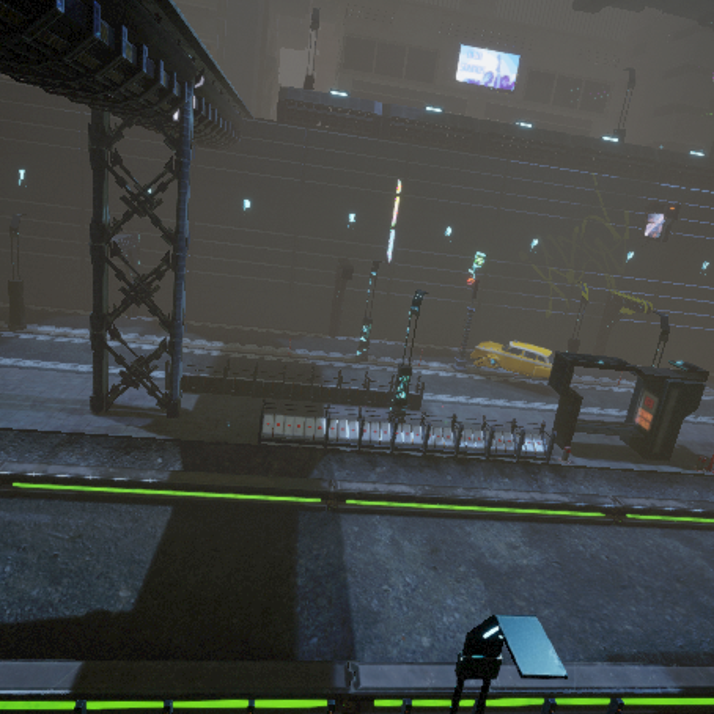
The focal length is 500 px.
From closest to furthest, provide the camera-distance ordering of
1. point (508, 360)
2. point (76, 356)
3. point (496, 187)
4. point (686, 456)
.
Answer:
point (686, 456) < point (76, 356) < point (508, 360) < point (496, 187)

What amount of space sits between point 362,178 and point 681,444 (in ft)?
69.3

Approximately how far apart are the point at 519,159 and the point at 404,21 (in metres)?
19.2

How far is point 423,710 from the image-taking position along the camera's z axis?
10.4 meters

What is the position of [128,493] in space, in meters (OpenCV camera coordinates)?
(-6.95, 4.09, 15.63)

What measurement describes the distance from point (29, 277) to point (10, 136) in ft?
25.1

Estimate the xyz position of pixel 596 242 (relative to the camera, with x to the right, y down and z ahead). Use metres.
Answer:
(15.41, -7.39, 31.80)

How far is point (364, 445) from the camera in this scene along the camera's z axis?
18.2m

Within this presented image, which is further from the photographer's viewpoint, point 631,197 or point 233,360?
point 631,197

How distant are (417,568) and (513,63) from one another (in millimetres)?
42378

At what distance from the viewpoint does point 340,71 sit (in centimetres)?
4017

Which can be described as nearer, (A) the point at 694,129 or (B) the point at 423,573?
(B) the point at 423,573

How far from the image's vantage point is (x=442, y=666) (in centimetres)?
1076

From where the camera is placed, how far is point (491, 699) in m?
10.7

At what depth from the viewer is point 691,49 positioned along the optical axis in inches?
1532

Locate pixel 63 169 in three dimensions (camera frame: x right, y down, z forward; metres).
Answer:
(-16.14, -10.41, 27.34)

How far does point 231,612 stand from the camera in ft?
40.2

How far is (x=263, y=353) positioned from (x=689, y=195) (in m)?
28.3

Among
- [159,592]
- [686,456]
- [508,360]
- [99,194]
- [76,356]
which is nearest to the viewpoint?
[159,592]

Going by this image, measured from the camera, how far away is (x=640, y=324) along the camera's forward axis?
1328 inches

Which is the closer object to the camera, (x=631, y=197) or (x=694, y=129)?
(x=631, y=197)

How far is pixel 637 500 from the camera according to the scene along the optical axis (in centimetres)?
1810

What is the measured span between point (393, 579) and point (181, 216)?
1277 centimetres
